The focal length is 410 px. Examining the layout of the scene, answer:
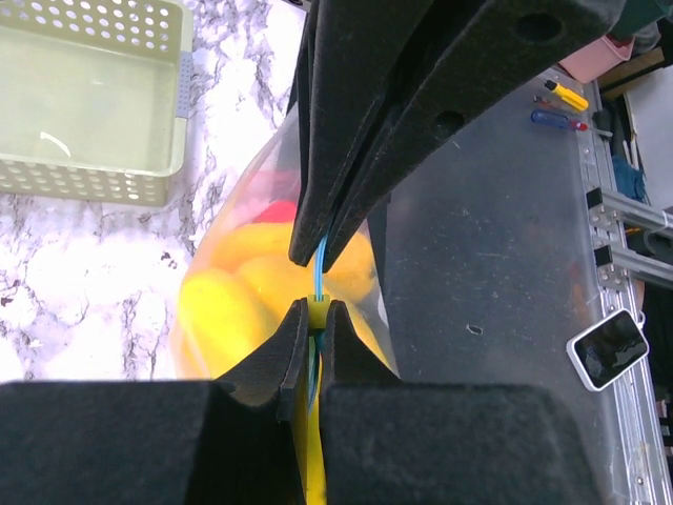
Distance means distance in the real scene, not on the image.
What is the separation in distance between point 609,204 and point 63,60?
816 millimetres

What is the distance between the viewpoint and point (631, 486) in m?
0.55

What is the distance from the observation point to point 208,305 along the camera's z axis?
17.3cm

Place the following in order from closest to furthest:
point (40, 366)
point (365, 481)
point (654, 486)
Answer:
point (365, 481), point (40, 366), point (654, 486)

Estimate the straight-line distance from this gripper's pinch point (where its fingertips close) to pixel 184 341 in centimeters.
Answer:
6.8

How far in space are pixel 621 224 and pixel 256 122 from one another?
0.66m

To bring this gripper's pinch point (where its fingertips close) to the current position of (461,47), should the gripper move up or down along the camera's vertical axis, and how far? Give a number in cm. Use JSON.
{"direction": "up", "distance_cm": 6.1}

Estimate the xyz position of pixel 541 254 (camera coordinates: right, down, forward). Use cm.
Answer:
(31.0, -0.6, 63.3)

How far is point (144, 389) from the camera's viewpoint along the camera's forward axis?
0.03 meters

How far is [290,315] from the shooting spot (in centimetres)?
12.4

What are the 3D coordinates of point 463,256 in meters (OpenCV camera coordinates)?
(0.171, -0.002, 0.572)

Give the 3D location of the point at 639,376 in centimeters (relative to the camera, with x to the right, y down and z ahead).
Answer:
(45.8, 18.1, 62.2)

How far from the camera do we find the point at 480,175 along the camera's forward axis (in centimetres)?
63.8

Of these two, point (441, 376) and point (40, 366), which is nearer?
point (40, 366)

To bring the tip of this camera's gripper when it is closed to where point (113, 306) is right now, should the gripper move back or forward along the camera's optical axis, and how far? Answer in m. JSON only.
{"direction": "forward", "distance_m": 0.238}

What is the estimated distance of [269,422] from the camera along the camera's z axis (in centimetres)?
4.4

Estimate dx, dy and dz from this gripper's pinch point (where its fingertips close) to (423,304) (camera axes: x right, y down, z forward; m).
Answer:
(0.112, 0.040, 0.372)

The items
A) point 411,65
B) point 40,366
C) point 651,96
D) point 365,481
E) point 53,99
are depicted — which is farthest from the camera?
point 651,96

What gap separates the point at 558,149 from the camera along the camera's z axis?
29.10 inches

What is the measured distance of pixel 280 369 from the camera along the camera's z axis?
0.08 metres

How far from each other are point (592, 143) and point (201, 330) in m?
0.86

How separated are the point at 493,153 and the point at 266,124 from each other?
1.222 ft

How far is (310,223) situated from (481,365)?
1.493 feet

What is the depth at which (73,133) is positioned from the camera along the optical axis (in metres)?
0.42

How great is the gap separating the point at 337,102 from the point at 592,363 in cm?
63.1

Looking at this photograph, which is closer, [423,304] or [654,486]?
[423,304]
